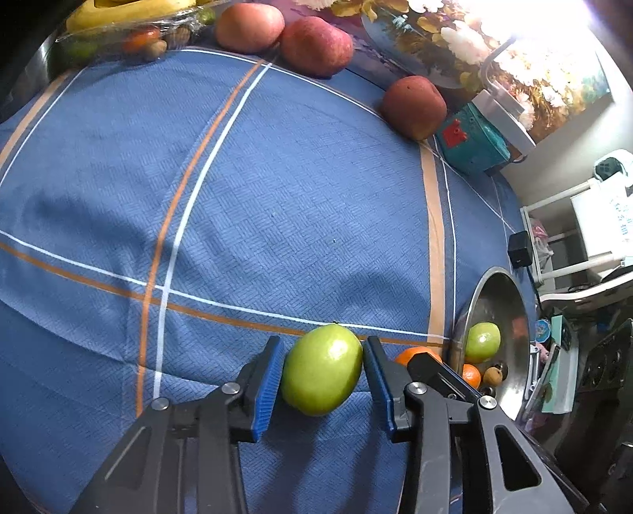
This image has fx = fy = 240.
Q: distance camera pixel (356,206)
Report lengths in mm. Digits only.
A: 175
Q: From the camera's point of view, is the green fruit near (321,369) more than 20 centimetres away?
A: no
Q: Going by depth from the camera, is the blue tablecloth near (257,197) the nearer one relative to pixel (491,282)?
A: yes
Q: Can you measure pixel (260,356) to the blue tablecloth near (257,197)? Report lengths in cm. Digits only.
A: 9.6
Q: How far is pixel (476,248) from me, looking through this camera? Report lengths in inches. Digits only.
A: 10.2
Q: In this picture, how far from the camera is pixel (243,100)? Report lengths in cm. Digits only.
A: 15.0
